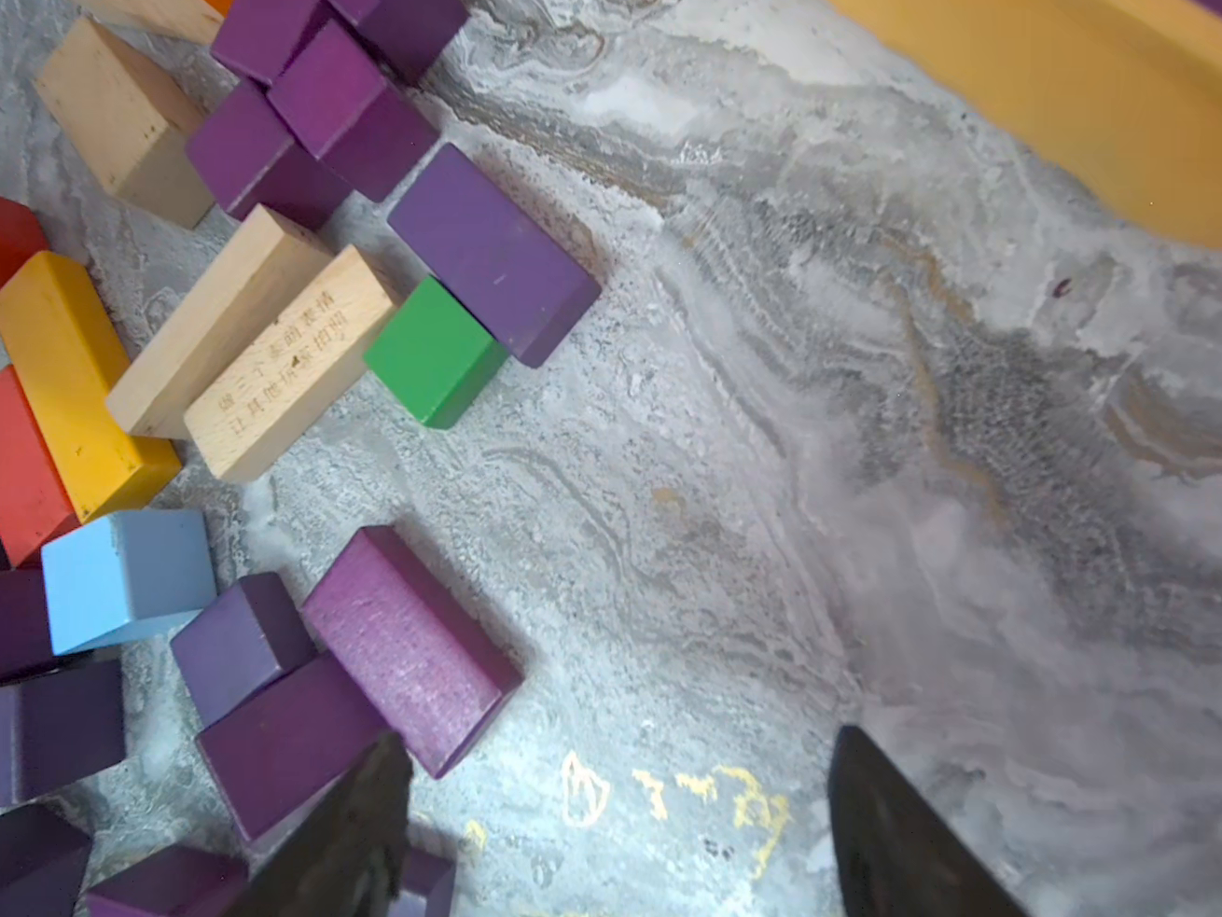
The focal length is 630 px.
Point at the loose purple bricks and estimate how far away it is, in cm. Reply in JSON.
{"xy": [331, 82], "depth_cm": 17.8}
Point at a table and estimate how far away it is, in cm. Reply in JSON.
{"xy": [971, 441], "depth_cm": 15.2}
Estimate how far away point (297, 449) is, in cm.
20.1
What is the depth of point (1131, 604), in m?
0.140
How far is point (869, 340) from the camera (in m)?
0.161
